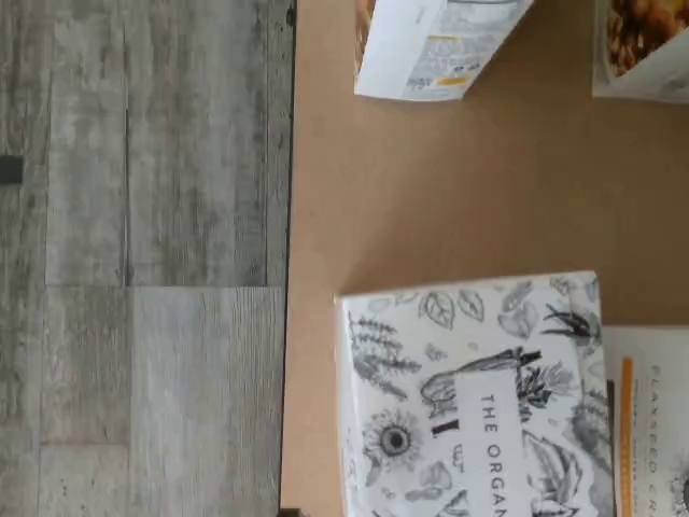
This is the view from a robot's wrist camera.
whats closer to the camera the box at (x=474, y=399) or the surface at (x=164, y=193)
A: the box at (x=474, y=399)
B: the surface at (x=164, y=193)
A: the box at (x=474, y=399)
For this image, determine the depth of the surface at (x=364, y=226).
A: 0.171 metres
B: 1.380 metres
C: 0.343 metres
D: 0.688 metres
C: 0.343 metres
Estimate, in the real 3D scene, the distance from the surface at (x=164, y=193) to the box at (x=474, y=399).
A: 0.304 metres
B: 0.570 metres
A: 0.304 metres
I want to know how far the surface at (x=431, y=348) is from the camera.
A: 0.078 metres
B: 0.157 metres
B: 0.157 metres
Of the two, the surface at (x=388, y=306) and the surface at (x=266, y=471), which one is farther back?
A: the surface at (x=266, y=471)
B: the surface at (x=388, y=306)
A: the surface at (x=266, y=471)
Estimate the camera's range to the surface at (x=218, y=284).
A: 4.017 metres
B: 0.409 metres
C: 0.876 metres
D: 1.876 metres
B: 0.409 metres
